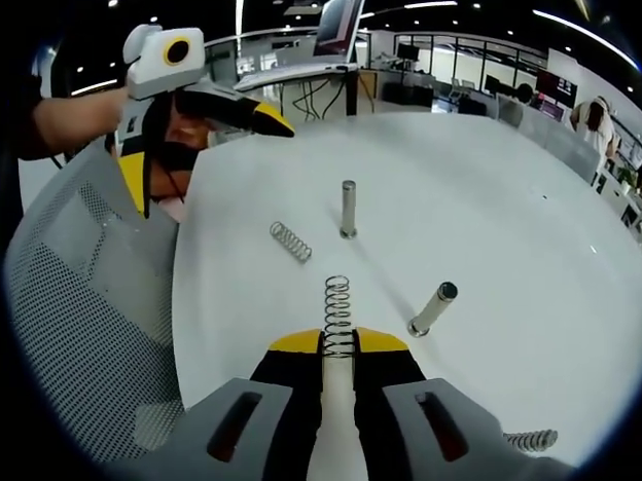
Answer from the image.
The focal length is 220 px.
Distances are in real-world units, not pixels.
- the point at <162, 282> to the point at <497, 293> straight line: 339mm
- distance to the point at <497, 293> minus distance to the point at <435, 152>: -206mm
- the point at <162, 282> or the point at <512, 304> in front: The point at <512, 304>
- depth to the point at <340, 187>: 279mm
